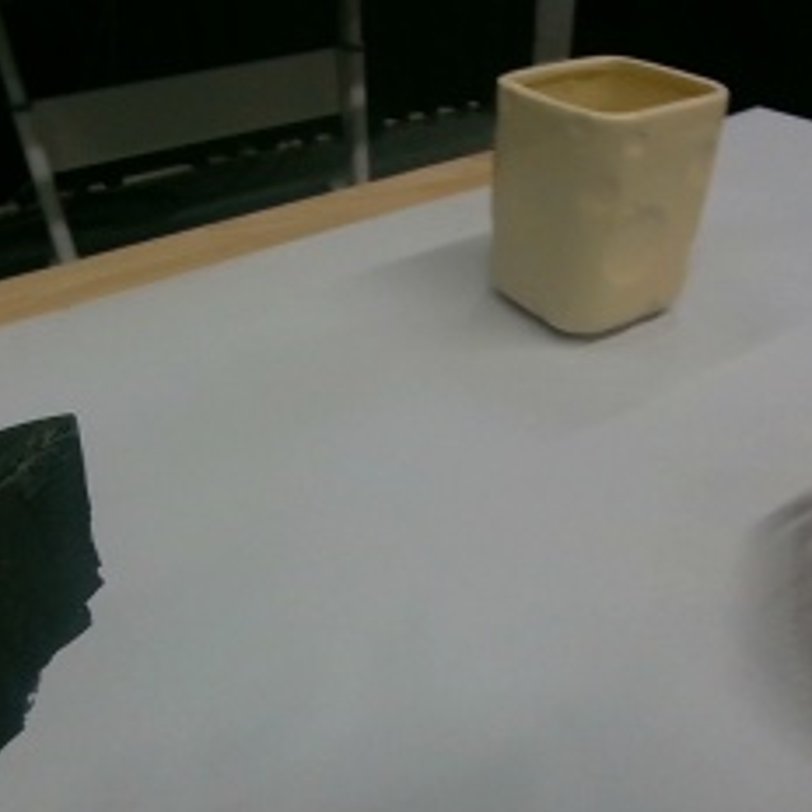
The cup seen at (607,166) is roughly 10.0 centimetres across.
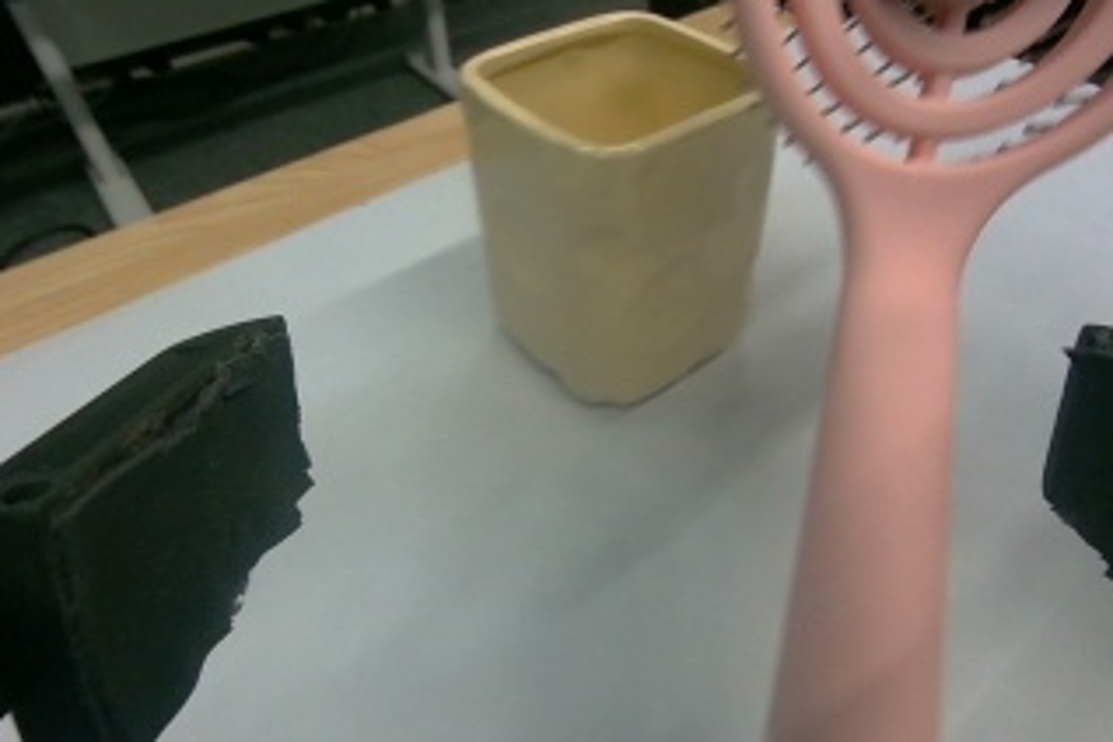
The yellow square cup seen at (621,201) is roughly 9.6 centimetres across.
